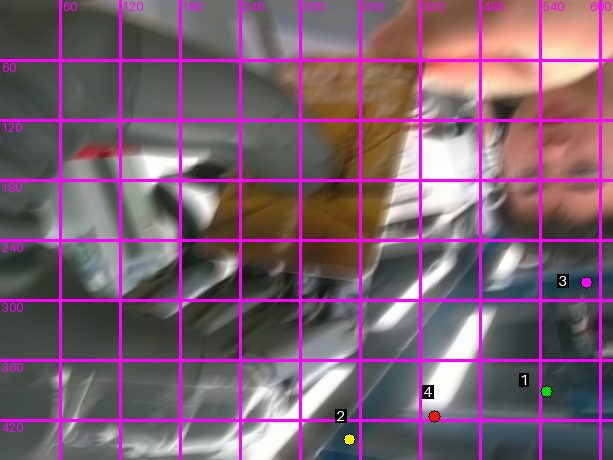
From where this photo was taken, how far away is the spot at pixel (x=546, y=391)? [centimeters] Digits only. 274
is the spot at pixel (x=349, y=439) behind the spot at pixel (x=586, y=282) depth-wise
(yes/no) no
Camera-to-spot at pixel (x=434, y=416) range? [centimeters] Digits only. 240
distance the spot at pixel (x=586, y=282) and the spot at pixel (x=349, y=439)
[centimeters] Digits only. 251
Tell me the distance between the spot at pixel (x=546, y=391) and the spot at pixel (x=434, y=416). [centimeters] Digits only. 96
